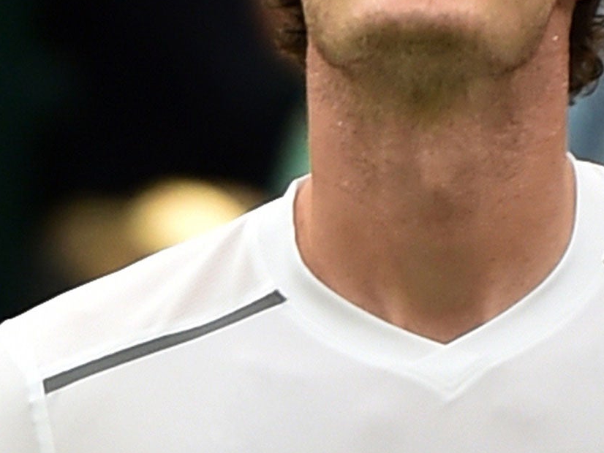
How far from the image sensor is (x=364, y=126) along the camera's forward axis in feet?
22.1

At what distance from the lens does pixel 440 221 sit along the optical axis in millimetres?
6768

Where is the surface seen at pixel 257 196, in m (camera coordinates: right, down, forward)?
(-0.10, -0.06, 14.70)

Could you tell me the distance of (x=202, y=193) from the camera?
47.4ft

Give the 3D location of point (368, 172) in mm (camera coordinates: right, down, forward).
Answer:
(68, -55, 6777)

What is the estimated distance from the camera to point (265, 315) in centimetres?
672

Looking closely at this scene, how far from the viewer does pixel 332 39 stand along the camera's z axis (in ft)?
21.8

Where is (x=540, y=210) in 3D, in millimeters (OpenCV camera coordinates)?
(244, -17, 6849)

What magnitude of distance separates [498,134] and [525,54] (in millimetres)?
114

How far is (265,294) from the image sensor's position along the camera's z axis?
6.77 metres

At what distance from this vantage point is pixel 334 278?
6782mm

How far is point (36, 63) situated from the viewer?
48.2ft

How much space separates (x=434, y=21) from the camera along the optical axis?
6.53 meters
